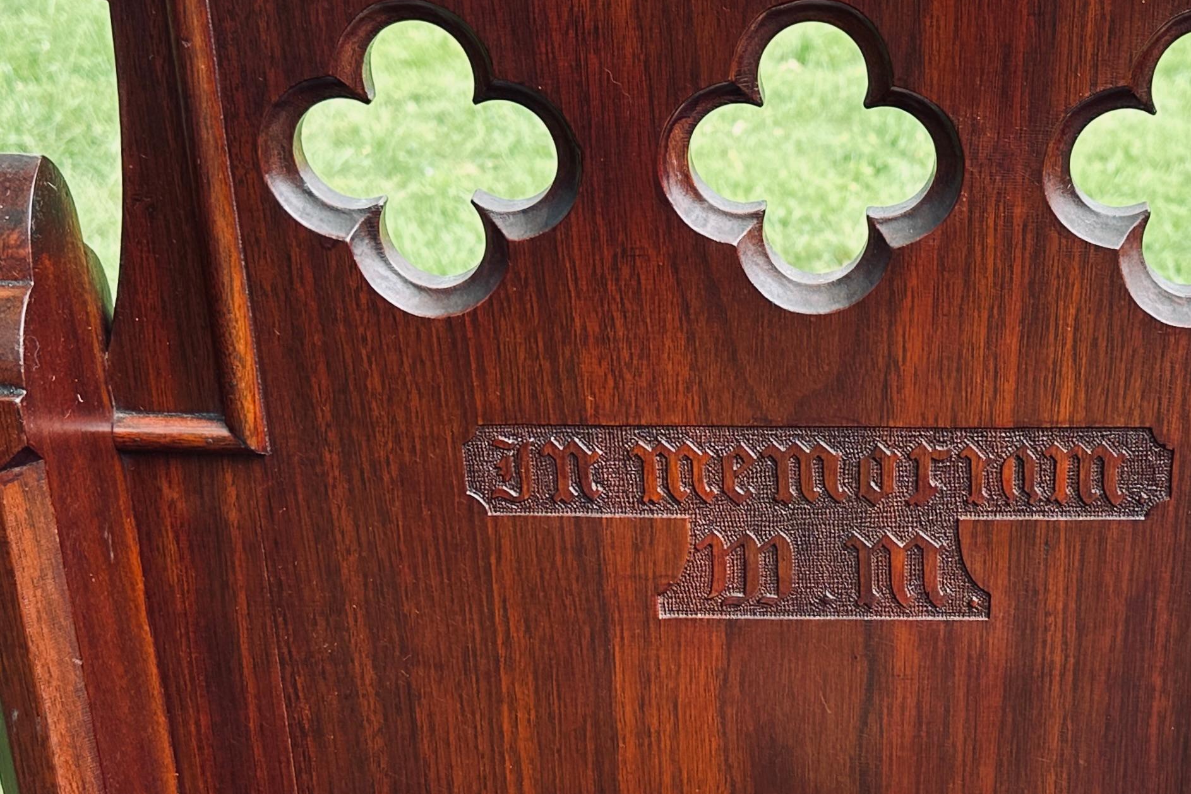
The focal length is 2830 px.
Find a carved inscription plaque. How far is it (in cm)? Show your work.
Location: (823, 503)
Endpoints: (470, 488), (1166, 498)
Size in the image = √((1166 − 470)² + (498 − 488)²) = 696 px
Physical size ≈ 26.4 cm
Depth = focal length × physical size / size in the image = 2830 × 26.4 / 696 = 107.3 cm
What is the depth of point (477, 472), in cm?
107.2
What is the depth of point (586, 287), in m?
1.042
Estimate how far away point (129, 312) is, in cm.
105.2
